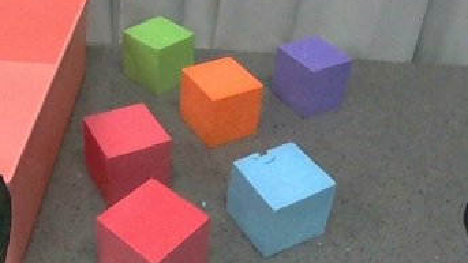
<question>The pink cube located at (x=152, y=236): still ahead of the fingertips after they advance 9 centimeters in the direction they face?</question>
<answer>yes</answer>
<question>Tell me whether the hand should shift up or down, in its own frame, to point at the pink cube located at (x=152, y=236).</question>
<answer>For pointing at the pink cube located at (x=152, y=236), the required vertical shift in the end effector's frame is down.</answer>
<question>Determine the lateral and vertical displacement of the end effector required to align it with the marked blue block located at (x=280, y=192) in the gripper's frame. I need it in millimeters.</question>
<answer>Move 66 millimeters to the right and 203 millimeters down.</answer>
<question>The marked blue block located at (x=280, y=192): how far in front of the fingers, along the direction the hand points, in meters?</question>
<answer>0.249 meters ahead.</answer>
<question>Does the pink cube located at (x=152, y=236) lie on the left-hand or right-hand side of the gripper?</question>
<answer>The answer is left.</answer>
